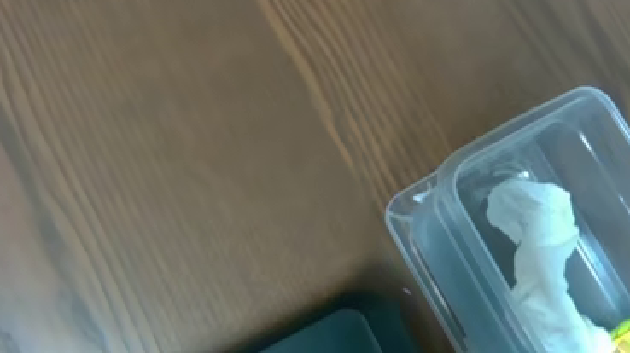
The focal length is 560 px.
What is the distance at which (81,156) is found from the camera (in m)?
0.375

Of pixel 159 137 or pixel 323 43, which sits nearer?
pixel 159 137

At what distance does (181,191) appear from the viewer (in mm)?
378

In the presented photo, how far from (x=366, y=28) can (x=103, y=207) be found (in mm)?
233

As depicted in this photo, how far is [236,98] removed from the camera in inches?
15.93

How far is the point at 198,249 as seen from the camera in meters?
0.369

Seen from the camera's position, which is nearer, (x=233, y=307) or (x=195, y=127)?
(x=233, y=307)

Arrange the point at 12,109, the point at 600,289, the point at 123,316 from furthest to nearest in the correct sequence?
the point at 600,289
the point at 12,109
the point at 123,316

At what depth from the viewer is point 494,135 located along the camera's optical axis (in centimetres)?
37.2

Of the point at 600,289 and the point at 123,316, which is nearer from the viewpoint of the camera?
the point at 123,316

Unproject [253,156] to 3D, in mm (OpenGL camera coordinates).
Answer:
(-42, 14, -393)

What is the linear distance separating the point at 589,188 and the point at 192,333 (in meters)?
0.305

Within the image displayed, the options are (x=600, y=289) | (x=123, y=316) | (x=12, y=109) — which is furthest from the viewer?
(x=600, y=289)

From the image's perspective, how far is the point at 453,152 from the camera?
42.1 cm

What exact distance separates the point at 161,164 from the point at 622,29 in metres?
0.417

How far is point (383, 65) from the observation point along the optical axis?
43.3cm

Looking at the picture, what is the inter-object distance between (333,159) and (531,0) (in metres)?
0.240

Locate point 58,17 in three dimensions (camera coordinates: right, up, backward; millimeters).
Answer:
(-173, 108, -401)

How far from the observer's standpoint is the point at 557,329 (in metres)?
0.363

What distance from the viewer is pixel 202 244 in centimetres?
37.0

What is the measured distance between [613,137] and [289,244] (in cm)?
23.7

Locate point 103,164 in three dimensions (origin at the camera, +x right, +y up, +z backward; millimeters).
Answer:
(-136, 7, -376)

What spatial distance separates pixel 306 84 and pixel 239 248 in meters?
0.131
